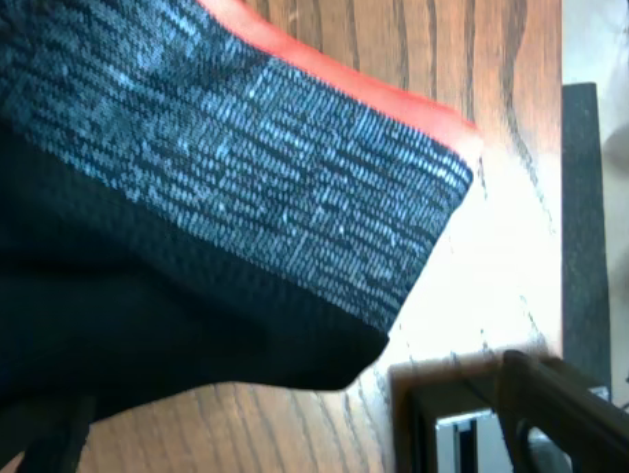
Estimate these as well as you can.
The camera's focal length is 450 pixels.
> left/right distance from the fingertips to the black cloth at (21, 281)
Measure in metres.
left: 0.050
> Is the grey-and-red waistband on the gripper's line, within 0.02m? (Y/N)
N
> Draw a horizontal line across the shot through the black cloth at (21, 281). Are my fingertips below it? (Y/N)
Y
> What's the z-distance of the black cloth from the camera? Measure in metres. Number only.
0.082
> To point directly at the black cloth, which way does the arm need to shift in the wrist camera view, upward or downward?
up
